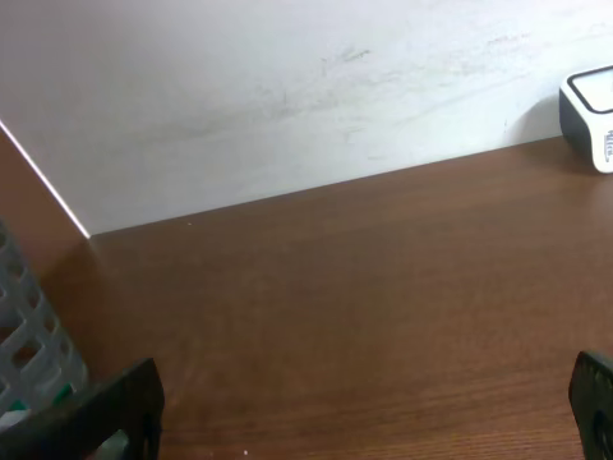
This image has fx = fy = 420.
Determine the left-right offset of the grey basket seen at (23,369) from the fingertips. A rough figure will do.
9 in to the left.
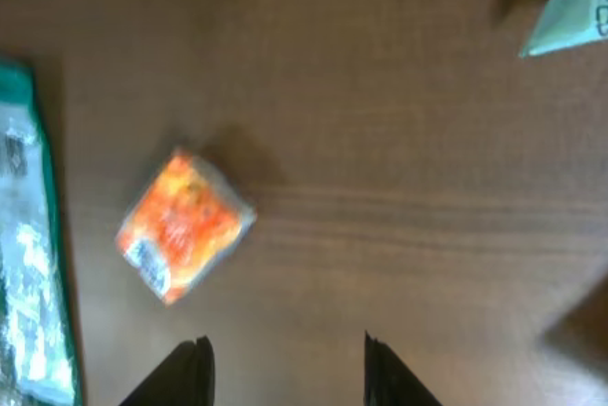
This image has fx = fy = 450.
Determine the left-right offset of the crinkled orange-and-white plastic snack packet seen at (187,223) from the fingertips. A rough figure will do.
2 in to the left.
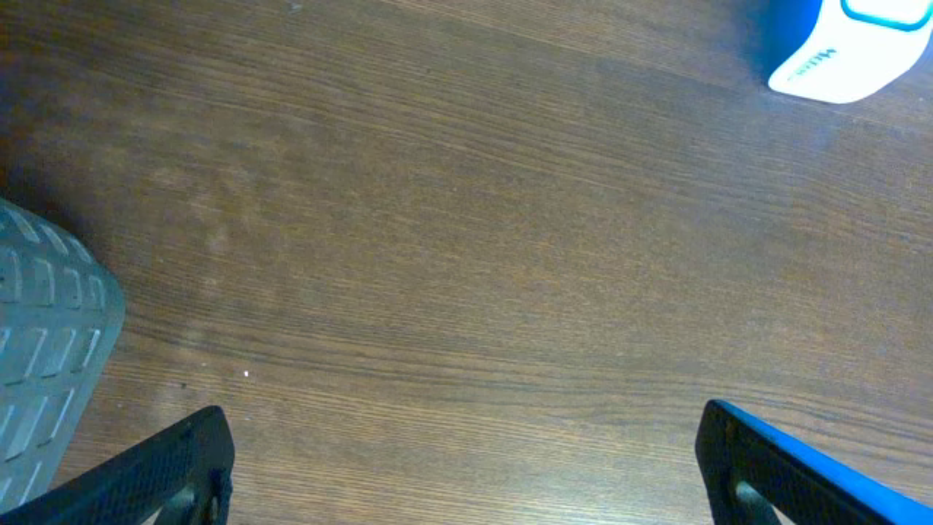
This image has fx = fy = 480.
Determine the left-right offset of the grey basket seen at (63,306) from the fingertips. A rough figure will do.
7 in to the left.
